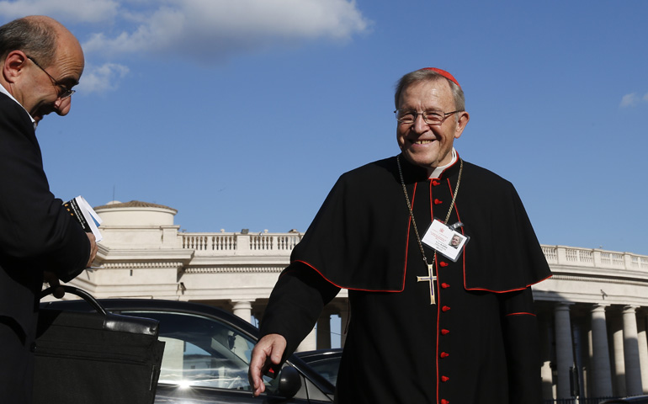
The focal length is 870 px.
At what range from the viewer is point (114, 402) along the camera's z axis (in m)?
2.98

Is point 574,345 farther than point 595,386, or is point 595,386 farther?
point 574,345

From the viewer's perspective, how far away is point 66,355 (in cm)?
302

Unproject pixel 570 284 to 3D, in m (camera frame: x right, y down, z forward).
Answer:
(13.50, 4.50, 47.50)

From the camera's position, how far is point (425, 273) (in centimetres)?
345

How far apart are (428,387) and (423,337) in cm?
19

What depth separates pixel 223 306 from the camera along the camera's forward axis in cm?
4412

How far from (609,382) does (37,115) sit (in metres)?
50.0

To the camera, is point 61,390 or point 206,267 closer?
point 61,390

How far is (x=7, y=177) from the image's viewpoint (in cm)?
267

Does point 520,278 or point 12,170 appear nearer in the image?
point 12,170

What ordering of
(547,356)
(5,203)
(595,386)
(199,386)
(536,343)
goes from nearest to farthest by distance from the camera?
(5,203), (536,343), (199,386), (595,386), (547,356)

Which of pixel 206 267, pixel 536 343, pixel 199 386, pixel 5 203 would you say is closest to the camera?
pixel 5 203

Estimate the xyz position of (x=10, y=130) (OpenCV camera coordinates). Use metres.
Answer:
(-0.99, -0.23, 2.74)

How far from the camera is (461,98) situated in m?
3.77

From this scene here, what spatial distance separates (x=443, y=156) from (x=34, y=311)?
1.77 meters

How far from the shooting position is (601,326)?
48938mm

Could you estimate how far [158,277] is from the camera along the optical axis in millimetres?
39250

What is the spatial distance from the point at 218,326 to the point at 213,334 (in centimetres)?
7

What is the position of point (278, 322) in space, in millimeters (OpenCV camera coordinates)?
(-175, 461, 3309)

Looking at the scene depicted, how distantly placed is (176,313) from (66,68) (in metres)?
2.90

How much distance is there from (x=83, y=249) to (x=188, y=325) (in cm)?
283

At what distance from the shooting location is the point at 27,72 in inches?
119
